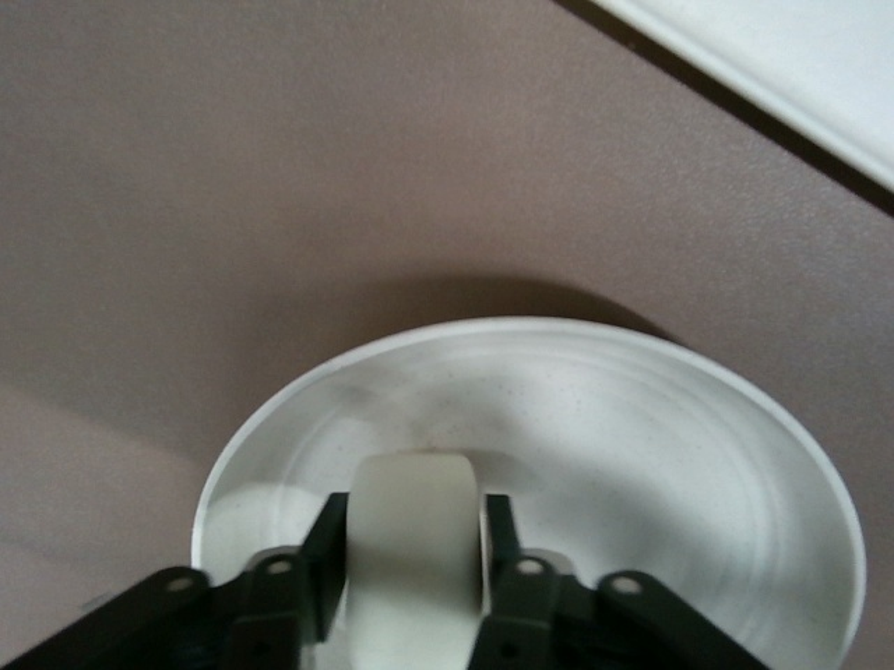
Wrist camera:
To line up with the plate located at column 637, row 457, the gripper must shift right.
